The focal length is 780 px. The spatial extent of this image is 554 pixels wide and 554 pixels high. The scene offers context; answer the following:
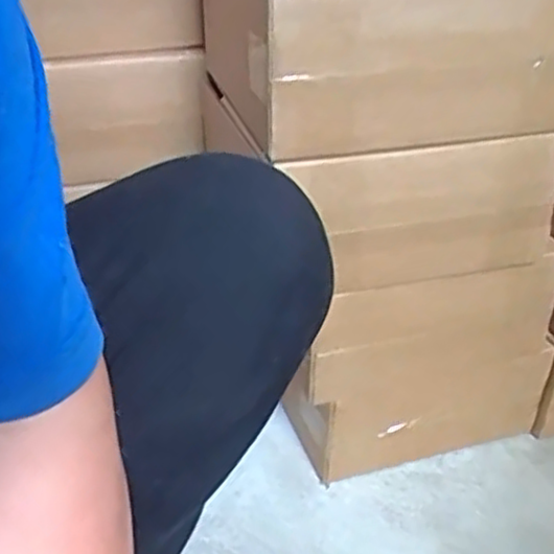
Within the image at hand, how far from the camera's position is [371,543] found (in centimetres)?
74.4

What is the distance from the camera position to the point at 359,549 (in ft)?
2.43

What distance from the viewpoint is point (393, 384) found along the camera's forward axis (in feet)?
2.45

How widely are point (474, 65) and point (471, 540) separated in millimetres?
440

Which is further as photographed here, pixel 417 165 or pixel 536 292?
pixel 536 292

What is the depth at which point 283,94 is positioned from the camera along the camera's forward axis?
573 millimetres

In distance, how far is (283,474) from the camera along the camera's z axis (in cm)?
81.5

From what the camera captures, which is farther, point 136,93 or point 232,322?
point 136,93

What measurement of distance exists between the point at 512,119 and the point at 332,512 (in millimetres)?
416

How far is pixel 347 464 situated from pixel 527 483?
18.6 centimetres

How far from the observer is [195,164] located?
0.45 m

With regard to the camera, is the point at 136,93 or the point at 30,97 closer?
the point at 30,97

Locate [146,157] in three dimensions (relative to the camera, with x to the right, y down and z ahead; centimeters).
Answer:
(-13.1, -12.0, 78.4)

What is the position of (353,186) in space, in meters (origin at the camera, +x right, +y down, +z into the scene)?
(0.060, -0.070, 0.606)

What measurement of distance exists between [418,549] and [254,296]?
16.33 inches

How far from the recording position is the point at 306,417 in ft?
2.58

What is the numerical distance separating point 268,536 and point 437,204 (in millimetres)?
370

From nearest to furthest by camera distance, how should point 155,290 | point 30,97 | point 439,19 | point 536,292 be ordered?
point 30,97, point 155,290, point 439,19, point 536,292

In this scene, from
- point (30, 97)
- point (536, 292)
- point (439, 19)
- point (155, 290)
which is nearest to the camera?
point (30, 97)

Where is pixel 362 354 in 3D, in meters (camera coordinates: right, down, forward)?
(0.077, 0.070, 0.701)

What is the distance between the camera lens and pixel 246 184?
0.45 meters

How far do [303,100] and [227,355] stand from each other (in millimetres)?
236

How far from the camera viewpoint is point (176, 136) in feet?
2.56
